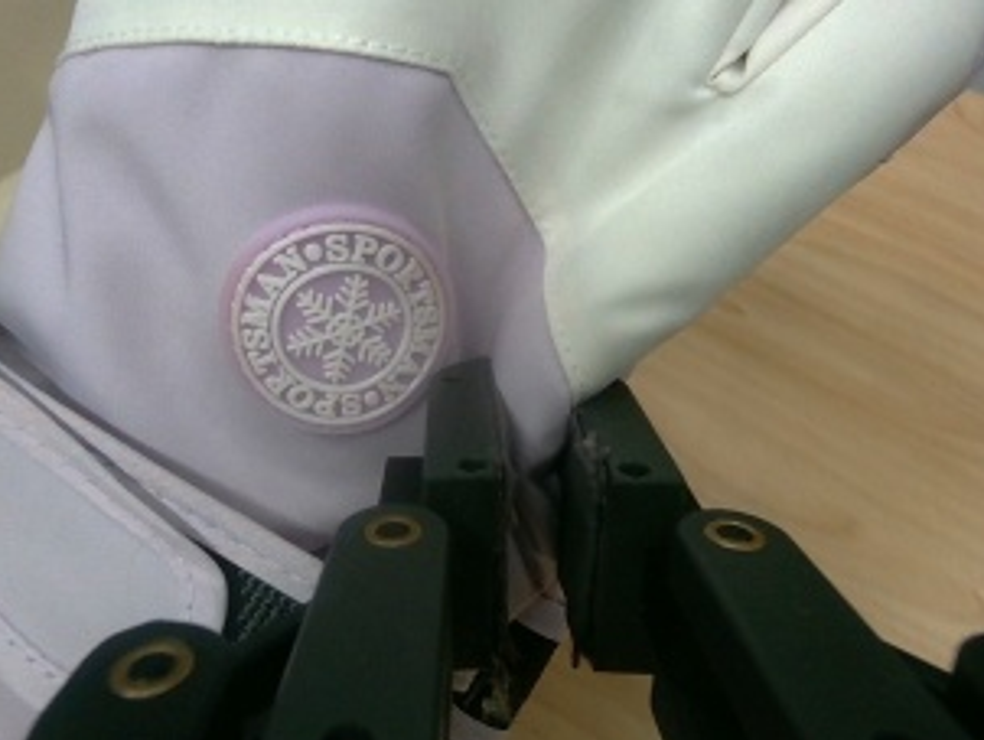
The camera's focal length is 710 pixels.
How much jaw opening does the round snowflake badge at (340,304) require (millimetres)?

27 millimetres

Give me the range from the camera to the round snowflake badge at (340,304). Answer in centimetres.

8.9 centimetres

